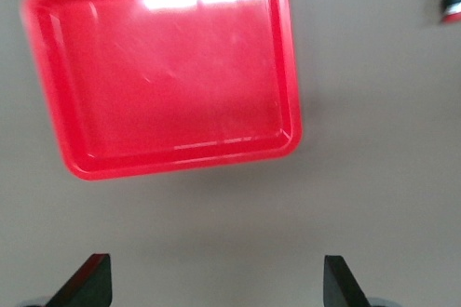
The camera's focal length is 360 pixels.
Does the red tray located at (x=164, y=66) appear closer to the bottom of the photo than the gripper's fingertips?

no

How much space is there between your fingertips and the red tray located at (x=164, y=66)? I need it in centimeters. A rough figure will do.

37cm

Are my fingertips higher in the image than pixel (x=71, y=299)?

yes

